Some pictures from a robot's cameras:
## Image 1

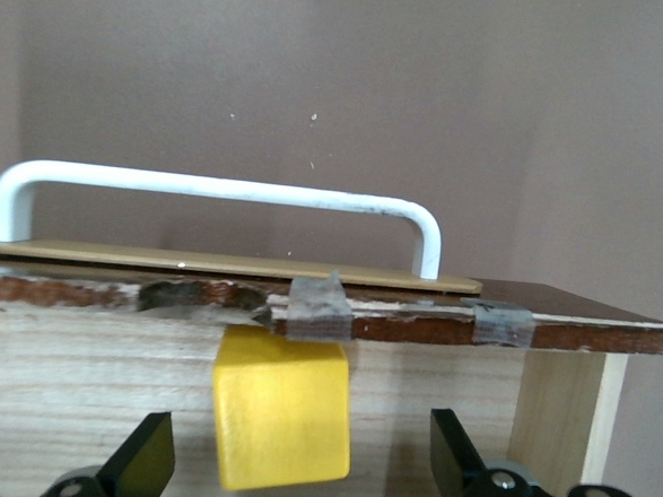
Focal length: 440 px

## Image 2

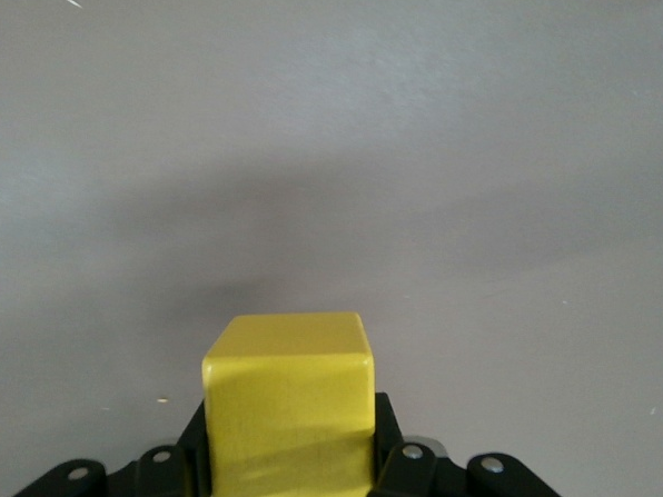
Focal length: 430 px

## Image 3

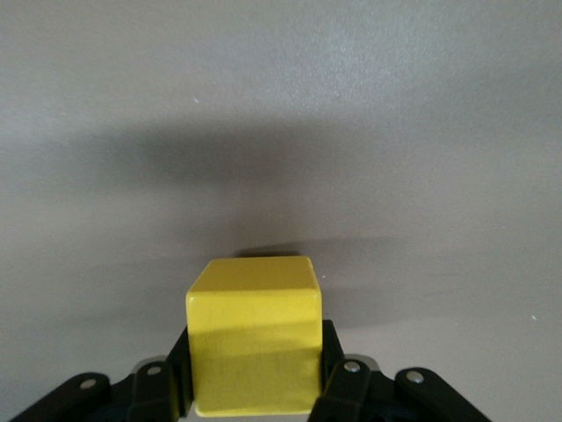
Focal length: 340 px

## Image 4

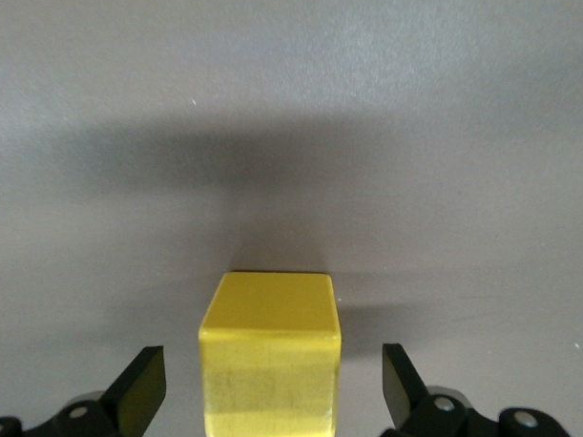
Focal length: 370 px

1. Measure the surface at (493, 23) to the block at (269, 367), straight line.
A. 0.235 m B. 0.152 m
B.
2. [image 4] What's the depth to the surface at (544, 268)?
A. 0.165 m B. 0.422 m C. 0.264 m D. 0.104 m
A.
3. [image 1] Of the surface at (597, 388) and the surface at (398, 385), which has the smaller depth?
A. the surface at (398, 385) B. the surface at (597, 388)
B.
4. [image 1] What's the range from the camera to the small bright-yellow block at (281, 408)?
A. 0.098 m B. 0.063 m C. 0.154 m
C.
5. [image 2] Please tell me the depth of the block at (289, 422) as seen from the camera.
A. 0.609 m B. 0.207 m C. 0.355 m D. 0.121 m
D.
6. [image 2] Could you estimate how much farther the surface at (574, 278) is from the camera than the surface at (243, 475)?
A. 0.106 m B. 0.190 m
B.
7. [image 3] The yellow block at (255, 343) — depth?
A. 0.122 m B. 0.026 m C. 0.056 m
A.
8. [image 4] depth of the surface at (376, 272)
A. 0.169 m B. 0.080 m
A.
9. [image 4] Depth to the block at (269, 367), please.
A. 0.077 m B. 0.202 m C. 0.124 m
C.
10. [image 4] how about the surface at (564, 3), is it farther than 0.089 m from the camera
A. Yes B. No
A.
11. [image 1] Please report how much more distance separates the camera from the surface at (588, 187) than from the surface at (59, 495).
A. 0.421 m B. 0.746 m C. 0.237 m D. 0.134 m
C.
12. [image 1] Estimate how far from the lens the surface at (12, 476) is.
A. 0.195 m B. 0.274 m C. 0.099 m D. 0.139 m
A.
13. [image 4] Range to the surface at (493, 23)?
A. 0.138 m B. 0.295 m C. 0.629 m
A.
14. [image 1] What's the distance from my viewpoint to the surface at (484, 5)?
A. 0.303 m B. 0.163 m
A.
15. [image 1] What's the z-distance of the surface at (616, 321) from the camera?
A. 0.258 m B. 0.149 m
B.
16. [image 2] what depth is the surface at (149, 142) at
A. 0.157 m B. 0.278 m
B.
